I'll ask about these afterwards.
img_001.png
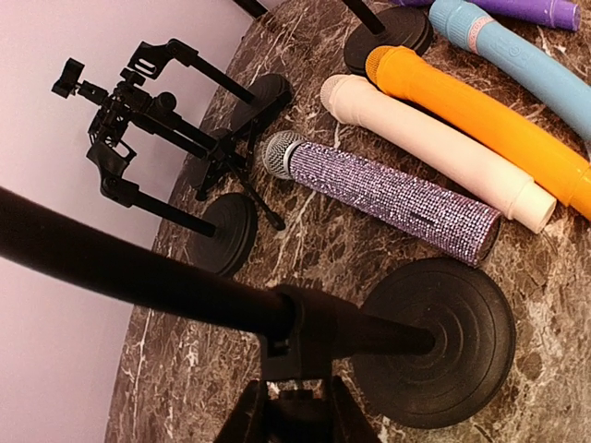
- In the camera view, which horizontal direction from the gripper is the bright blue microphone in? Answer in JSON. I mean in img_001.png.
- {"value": "right"}
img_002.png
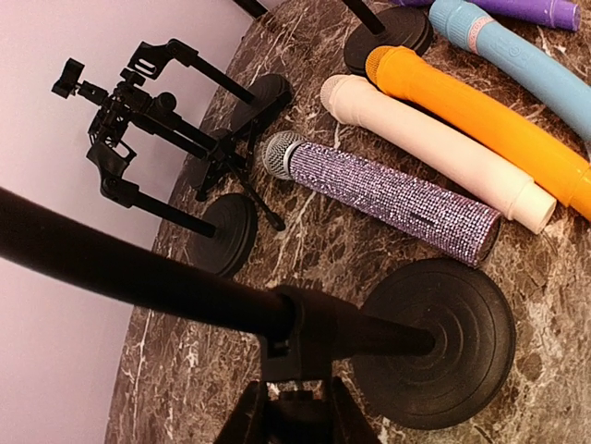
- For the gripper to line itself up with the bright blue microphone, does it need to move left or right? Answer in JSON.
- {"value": "right"}
